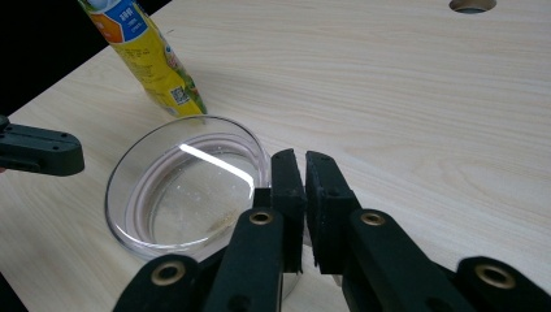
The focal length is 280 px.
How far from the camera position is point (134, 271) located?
0.225 metres

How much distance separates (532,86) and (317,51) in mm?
218

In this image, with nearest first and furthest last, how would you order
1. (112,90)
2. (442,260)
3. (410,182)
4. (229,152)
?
(229,152)
(442,260)
(410,182)
(112,90)

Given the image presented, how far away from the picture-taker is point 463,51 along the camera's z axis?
30.0cm

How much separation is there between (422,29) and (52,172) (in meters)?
0.392

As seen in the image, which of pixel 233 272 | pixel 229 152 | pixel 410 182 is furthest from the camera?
pixel 410 182

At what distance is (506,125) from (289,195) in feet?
0.811

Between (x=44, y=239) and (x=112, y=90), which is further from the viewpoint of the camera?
(x=112, y=90)

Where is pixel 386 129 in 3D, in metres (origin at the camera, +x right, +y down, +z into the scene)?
(0.102, -0.024, 0.257)

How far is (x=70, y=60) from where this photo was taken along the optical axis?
583mm

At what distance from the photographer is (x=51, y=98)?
44.2 centimetres

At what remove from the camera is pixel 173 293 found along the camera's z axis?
5.1cm

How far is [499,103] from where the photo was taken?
248 millimetres

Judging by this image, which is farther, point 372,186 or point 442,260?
point 372,186

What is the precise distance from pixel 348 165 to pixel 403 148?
49 mm

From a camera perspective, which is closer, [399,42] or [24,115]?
[399,42]

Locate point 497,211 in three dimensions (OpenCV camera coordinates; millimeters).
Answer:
(153, 38, 193)

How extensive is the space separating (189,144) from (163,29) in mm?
446

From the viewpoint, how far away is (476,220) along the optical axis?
7.54 inches

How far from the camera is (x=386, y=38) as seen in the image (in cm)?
34.5

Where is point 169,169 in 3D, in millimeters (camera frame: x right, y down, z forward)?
(-56, 7, 150)

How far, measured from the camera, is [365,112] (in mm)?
276

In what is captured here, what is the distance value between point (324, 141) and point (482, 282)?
0.706ft
